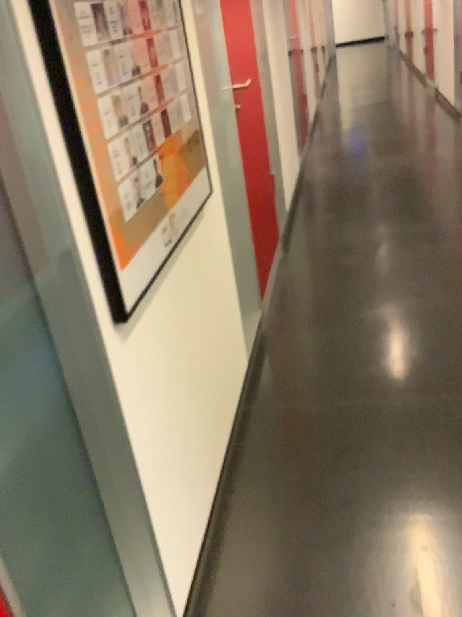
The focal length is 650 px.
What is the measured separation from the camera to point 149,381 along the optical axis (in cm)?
147

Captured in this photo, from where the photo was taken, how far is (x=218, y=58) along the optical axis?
248 centimetres

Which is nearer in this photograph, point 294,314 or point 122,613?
point 122,613

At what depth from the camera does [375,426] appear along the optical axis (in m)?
2.22

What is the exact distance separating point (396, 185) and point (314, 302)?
6.70ft

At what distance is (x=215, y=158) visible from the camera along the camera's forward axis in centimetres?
235

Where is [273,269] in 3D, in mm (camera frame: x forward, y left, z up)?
(3589, -231, 213)

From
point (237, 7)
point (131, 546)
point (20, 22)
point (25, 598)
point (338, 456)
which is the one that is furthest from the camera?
point (237, 7)

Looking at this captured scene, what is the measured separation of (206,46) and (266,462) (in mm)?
1377

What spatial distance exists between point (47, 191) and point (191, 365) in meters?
0.83

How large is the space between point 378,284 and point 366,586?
192 cm

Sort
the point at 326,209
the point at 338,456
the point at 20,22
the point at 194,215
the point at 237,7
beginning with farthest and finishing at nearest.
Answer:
1. the point at 326,209
2. the point at 237,7
3. the point at 338,456
4. the point at 194,215
5. the point at 20,22

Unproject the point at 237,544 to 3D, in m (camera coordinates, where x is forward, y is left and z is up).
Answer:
(1.80, -0.02, -0.66)

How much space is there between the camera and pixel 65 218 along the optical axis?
109 centimetres

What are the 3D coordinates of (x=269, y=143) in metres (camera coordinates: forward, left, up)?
(4.08, -0.24, 1.03)

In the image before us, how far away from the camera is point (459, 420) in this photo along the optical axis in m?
2.18

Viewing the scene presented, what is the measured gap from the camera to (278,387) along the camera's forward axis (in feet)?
8.36

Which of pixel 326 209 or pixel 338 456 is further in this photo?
pixel 326 209

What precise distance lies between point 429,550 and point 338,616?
318mm

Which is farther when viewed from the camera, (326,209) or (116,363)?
(326,209)

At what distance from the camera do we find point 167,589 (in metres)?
1.49

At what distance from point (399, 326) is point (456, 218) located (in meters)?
1.54

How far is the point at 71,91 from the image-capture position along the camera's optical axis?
109 centimetres
